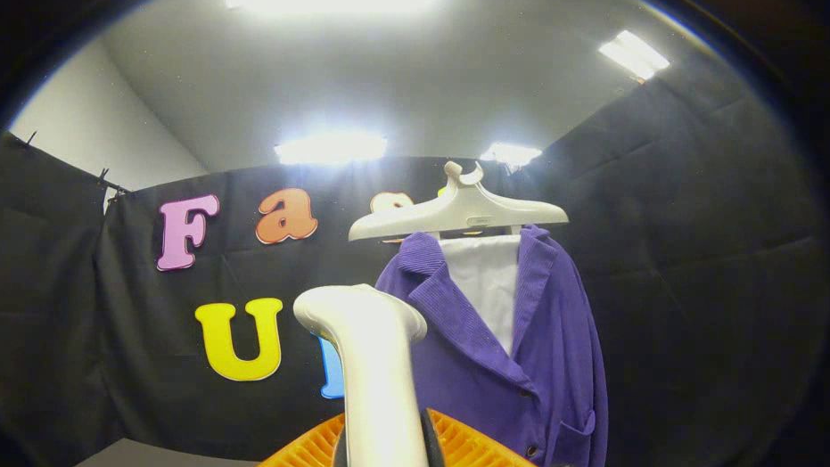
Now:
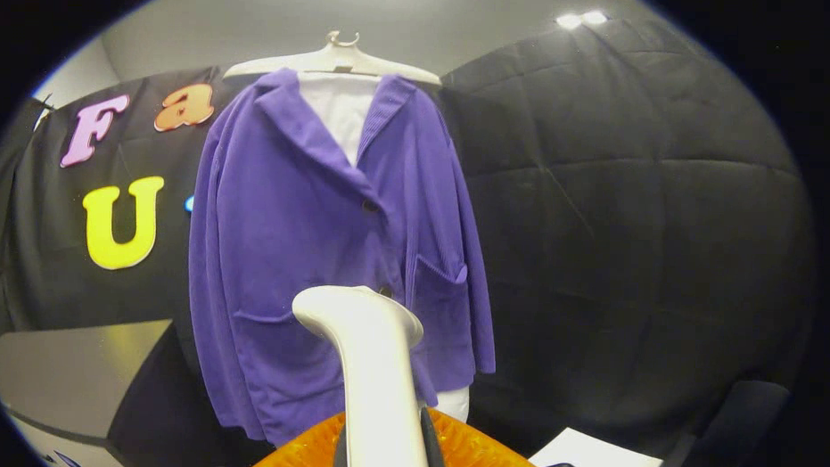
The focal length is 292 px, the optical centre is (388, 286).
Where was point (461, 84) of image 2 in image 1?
[559, 168]
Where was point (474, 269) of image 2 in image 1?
[600, 410]
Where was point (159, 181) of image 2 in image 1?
[277, 303]
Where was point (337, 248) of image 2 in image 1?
[497, 425]
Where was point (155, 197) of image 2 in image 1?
[275, 319]
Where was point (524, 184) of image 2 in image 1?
[635, 288]
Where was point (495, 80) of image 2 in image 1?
[590, 165]
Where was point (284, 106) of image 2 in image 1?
[443, 306]
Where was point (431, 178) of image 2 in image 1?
[574, 350]
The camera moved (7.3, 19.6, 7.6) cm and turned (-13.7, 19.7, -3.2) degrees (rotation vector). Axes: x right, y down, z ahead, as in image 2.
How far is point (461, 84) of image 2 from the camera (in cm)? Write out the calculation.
Same point in image 1: (559, 168)
Lens distortion: too large to triangulate
Depth by eye ≈ 83.4 cm
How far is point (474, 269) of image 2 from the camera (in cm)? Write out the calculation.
Same point in image 1: (600, 410)
Lens distortion: too large to triangulate
Depth by eye ≈ 43.2 cm
